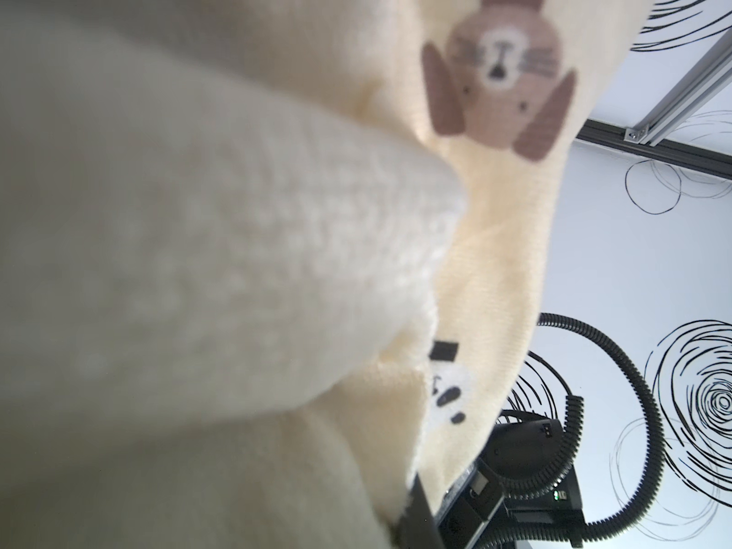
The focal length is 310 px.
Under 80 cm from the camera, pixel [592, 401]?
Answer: yes
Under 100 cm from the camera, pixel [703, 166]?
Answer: yes
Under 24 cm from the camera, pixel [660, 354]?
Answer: no
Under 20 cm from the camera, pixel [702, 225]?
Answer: no
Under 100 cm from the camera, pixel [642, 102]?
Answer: yes
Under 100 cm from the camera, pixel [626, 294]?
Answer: yes
